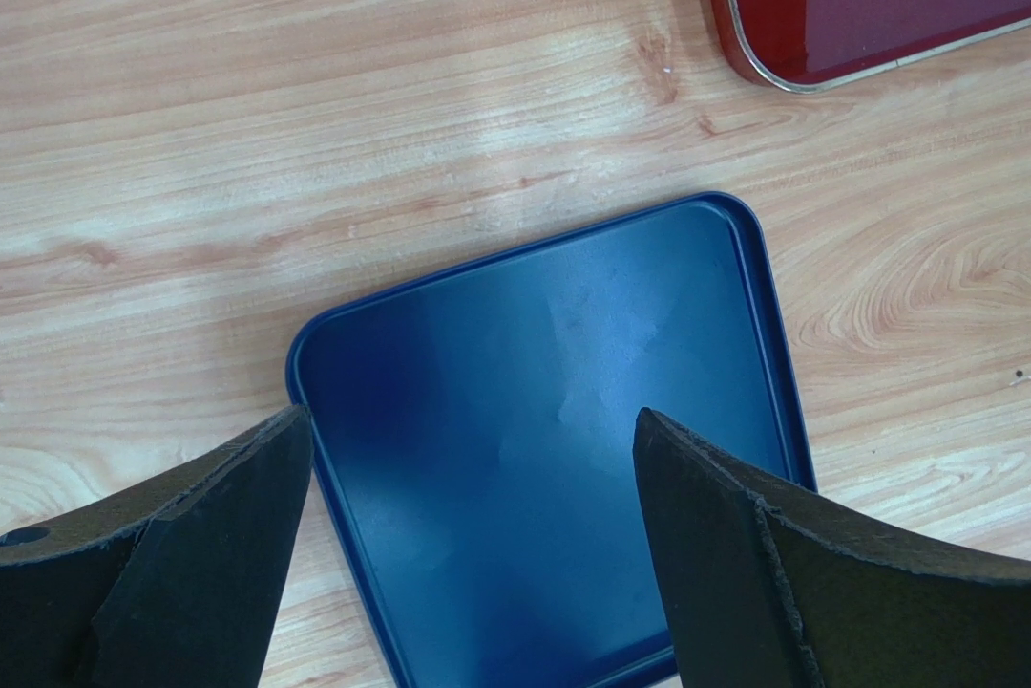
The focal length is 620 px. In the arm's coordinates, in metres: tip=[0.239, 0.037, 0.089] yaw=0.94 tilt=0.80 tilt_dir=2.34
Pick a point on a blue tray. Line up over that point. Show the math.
Blue tray: pixel (477, 378)
Spot straight below the gripper: (435, 380)
Offset right in the image ≈ 0.016 m
Offset up in the image ≈ 0.000 m
Image right, in the arm's axes = (cos(yaw), sin(yaw)) = (cos(0.94), sin(0.94)) = (0.590, 0.808)
Image up, in the arm's axes = (-sin(yaw), cos(yaw)) = (-0.808, 0.590)
Move = offset right × image right + offset up × image up = 0.016 × (0.590, 0.808) + 0.000 × (-0.808, 0.590) = (0.009, 0.013) m
Goal = tip + move = (0.239, 0.037) + (0.009, 0.013) = (0.248, 0.050) m
Length of the move = √(0.009² + 0.013²) = 0.016 m
Already lined up (within 0.02 m)? 0.016 < 0.02, so yes
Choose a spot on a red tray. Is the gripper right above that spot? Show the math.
Red tray: pixel (804, 46)
Spot straight below the gripper: (435, 380)
Offset right in the image ≈ 0.143 m
Offset up in the image ≈ 0.129 m
Image right, in the arm's axes = (cos(yaw), sin(yaw)) = (cos(0.94), sin(0.94)) = (0.590, 0.808)
Image up, in the arm's axes = (-sin(yaw), cos(yaw)) = (-0.808, 0.590)
Move = offset right × image right + offset up × image up = 0.143 × (0.590, 0.808) + 0.129 × (-0.808, 0.590) = (-0.020, 0.192) m
Goal = tip + move = (0.239, 0.037) + (-0.020, 0.192) = (0.219, 0.229) m
Length of the move = √((-0.020)² + 0.192²) = 0.193 m
Lined up (within 0.02 m)? 0.193 ≥ 0.02, so no
